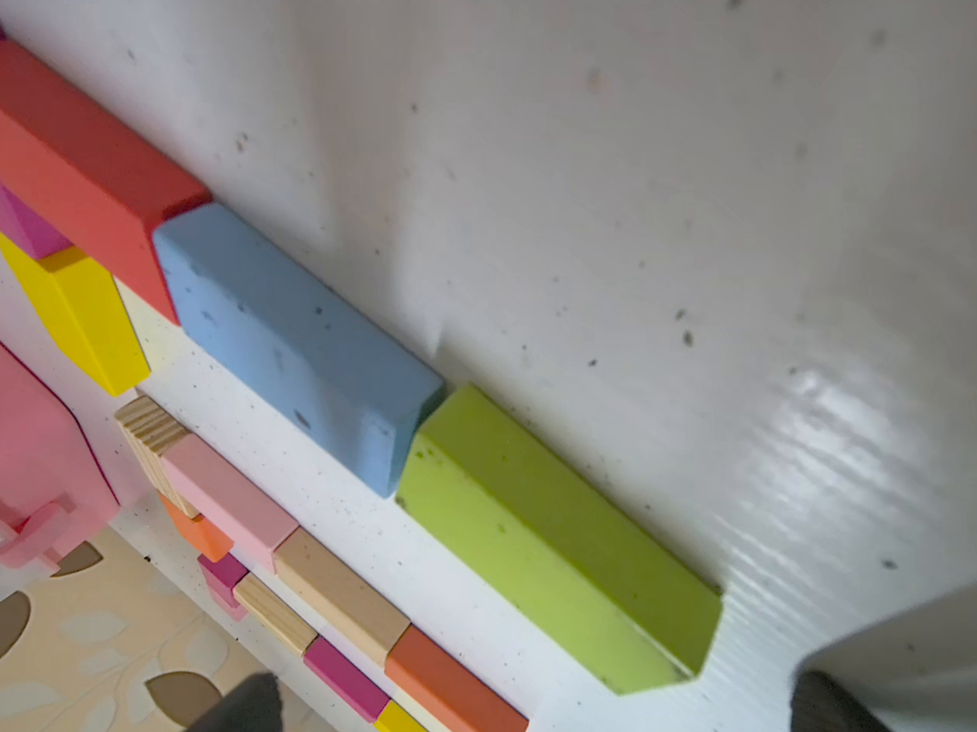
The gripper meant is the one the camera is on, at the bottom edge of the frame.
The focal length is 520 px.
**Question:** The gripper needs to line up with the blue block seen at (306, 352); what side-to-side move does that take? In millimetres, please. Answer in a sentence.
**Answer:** The off-center distance of the blue block seen at (306, 352) from the gripper centerline is 41 mm left.

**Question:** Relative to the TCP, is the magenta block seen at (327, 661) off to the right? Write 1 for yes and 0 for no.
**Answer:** 0

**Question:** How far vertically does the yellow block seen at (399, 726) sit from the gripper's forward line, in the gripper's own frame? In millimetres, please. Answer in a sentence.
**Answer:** In the eye-in-hand camera, the up/down gap between the gripper's aim and the yellow block seen at (399, 726) is 217 mm down.

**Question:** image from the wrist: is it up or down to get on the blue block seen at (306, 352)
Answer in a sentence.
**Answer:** As shown by the wrist cam, the gripper reaches the blue block seen at (306, 352) in aim by moving up.

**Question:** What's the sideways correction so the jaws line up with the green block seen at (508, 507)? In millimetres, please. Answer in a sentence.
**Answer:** Centering the tool tip on the green block seen at (508, 507) calls for a sideways translation of 5 mm left.

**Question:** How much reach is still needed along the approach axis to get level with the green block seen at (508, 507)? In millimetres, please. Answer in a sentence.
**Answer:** Along the tool axis, the green block seen at (508, 507) sits beyond the tool tip by 8 mm.

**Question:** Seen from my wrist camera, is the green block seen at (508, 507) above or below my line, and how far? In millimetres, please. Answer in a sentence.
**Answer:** Relative to where the jaws point in the wrist view, the green block seen at (508, 507) is 36 mm up.

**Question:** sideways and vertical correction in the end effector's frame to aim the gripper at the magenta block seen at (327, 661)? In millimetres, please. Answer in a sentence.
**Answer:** The in-plane displacement from the gripper axis to the magenta block seen at (327, 661) amounts to 127 mm left and 183 mm down.

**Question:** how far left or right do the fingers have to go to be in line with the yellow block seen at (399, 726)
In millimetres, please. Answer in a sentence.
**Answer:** With respect to the gripper tips, the lateral displacement of the yellow block seen at (399, 726) is 83 mm left.

